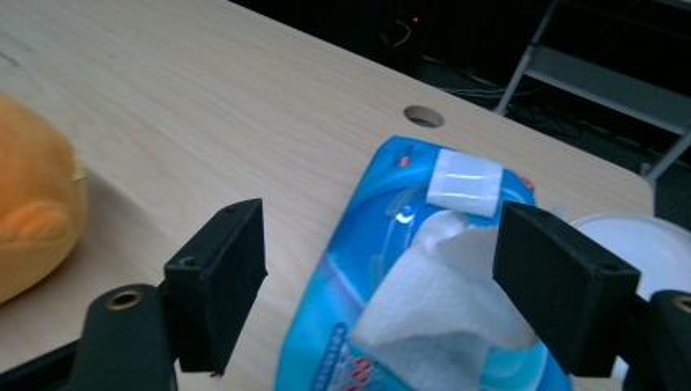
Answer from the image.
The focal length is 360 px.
- Which is further into the scene, the surface at (608, 38) or the surface at (124, 302)?
- The surface at (608, 38).
- The surface at (563, 150) is how far from the camera?
- 40.8 centimetres.
- Give me the depth of the surface at (268, 180).
- 29.5 centimetres.
- Depth to the surface at (235, 48), please.
- 47.3 centimetres.
- Between the surface at (372, 365) and the surface at (266, 142), which is further from where the shot was taken?
- The surface at (266, 142).
- how far is it the surface at (268, 180) to the surface at (563, 150)
- 33.8 centimetres.
